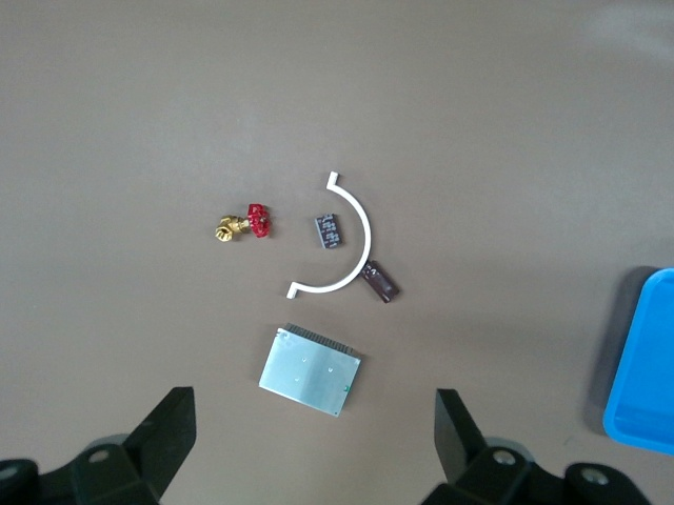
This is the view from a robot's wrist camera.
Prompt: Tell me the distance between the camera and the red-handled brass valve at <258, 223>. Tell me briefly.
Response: Approximately 58.3 cm.

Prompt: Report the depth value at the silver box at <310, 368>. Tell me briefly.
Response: 60.5 cm from the camera.

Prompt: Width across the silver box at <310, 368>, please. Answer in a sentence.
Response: My estimate is 13.0 cm.

